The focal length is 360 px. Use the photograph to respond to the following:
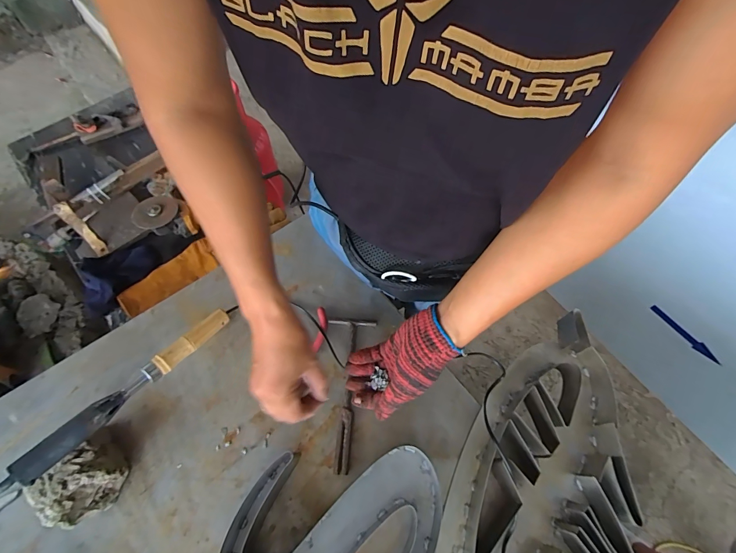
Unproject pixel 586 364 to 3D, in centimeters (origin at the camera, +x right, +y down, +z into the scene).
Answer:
(34.0, 13.7, 55.7)

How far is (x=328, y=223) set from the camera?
0.55 meters

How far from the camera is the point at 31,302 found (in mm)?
1268

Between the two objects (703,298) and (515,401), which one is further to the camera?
(703,298)

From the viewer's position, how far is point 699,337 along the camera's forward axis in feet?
3.48

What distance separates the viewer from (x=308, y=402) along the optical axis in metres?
0.44

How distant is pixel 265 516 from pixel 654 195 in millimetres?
558

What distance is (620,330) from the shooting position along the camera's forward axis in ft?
3.94

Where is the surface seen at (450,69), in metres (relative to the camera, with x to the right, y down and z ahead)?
(0.050, -0.125, 0.217)

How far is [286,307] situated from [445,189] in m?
0.22

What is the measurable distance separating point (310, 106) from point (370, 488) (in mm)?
474

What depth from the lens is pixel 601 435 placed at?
1.657ft

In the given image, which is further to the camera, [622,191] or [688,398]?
[688,398]

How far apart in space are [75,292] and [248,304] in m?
1.35

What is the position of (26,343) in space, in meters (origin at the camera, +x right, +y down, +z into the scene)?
(-1.164, 0.229, 1.218)

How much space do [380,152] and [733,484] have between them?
5.333ft

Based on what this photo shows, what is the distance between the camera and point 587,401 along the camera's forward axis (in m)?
0.55

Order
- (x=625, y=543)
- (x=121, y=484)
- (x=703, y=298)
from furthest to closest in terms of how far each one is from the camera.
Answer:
(x=703, y=298) → (x=121, y=484) → (x=625, y=543)

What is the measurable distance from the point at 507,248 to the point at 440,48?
20.7cm

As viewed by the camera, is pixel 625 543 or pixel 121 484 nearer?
pixel 625 543

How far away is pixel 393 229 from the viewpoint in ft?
1.30

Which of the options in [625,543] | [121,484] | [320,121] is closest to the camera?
[320,121]

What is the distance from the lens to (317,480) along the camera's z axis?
1.617 feet
